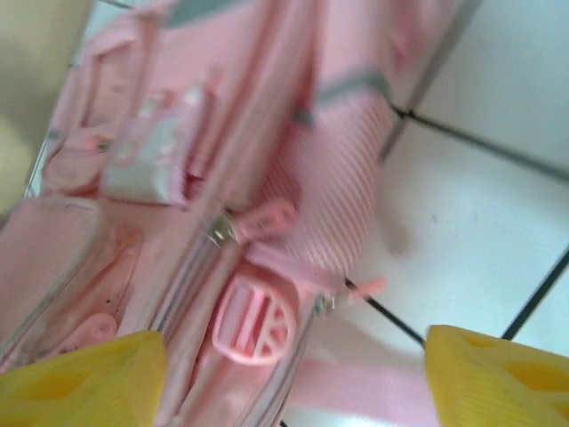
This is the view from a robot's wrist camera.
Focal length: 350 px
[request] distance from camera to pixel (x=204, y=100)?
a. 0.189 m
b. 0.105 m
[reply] a. 0.189 m
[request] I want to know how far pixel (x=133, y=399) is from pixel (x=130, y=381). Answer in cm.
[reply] 0.5 cm
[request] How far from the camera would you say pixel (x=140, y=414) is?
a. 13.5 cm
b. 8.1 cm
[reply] b. 8.1 cm
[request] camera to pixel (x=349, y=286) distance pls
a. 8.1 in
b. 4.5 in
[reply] a. 8.1 in
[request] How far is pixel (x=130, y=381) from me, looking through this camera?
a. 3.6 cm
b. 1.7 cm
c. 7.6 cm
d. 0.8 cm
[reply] c. 7.6 cm
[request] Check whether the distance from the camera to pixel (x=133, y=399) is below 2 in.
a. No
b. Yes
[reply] a. No
